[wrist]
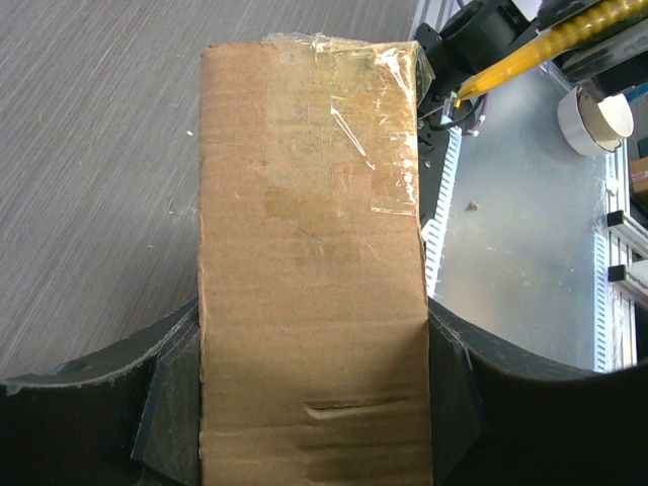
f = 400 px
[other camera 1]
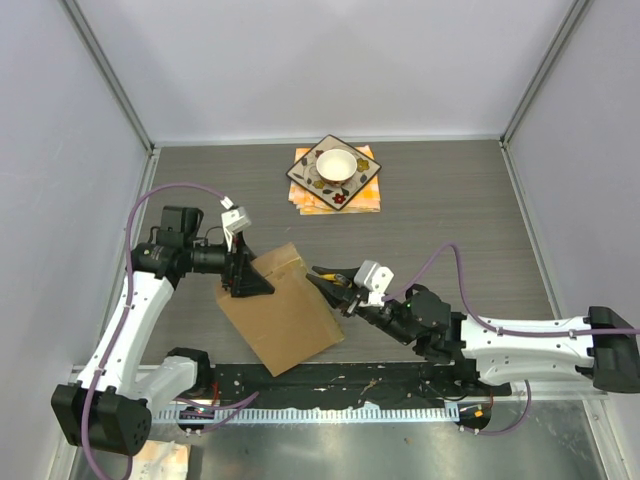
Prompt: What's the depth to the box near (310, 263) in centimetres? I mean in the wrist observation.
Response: 10.6

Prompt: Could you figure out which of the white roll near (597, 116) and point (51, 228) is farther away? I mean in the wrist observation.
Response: white roll near (597, 116)

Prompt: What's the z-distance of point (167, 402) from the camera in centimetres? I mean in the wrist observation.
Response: 8.3

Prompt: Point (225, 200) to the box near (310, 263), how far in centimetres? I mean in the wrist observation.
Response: 2.8

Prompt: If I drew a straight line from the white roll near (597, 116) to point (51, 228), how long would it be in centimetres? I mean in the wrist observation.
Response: 79.1

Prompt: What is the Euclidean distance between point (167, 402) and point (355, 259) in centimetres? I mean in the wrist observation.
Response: 5.6

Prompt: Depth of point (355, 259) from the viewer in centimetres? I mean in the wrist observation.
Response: 10.7

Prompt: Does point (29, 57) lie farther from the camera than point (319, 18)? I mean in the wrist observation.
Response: No

